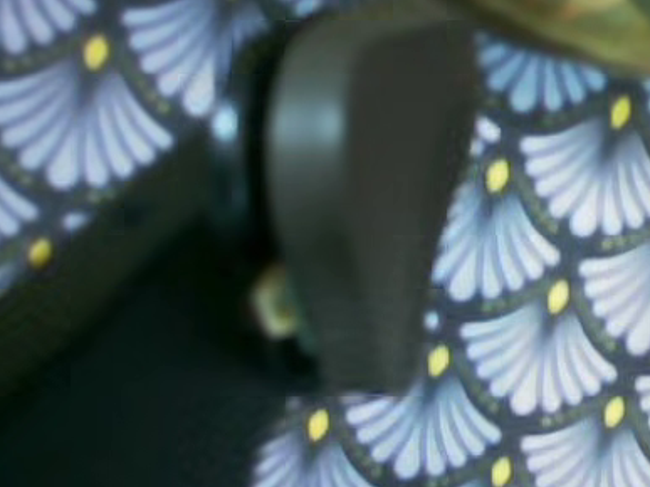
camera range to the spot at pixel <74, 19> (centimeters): 18.2
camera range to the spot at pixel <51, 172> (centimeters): 18.9
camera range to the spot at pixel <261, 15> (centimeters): 17.8
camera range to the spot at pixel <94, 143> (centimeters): 18.7
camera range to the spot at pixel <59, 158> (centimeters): 18.9
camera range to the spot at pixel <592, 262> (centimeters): 18.2
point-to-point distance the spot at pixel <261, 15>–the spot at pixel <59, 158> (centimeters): 4.4
